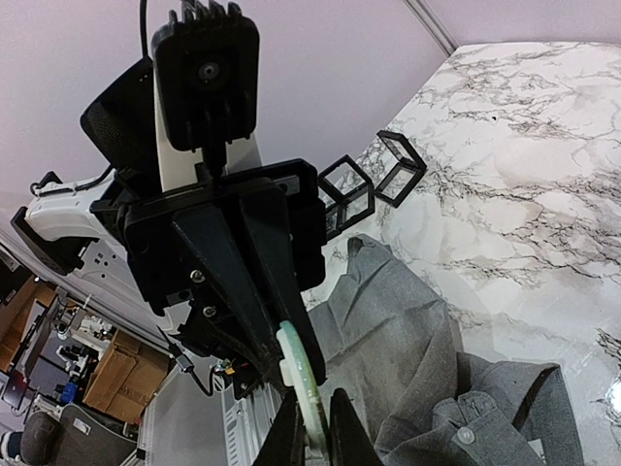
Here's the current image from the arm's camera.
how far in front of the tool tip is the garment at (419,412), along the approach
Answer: 7.3 cm.
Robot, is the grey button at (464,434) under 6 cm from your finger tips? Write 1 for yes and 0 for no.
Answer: 0
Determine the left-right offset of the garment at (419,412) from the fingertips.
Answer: Right by 7.8 cm.
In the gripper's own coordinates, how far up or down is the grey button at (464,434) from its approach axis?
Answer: Down by 8.2 cm.
